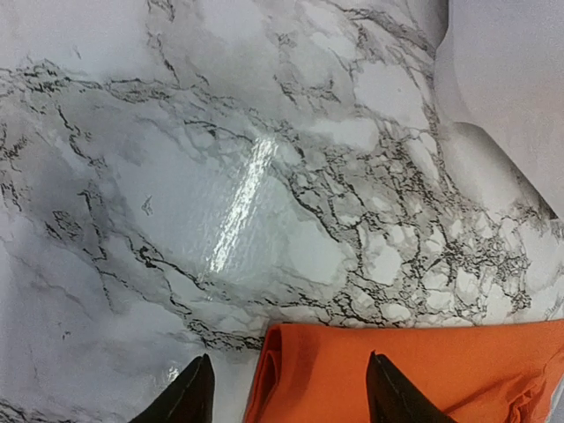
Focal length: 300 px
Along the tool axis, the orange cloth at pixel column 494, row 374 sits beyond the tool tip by 6.5 cm.
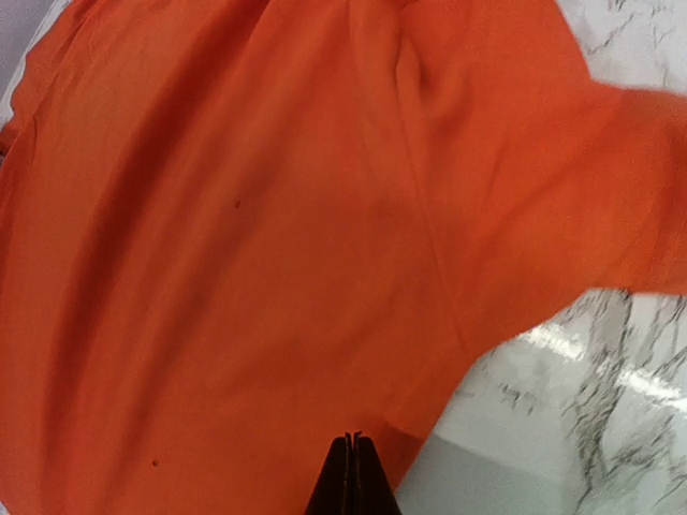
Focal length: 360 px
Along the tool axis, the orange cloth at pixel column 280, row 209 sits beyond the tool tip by 6.2 cm.
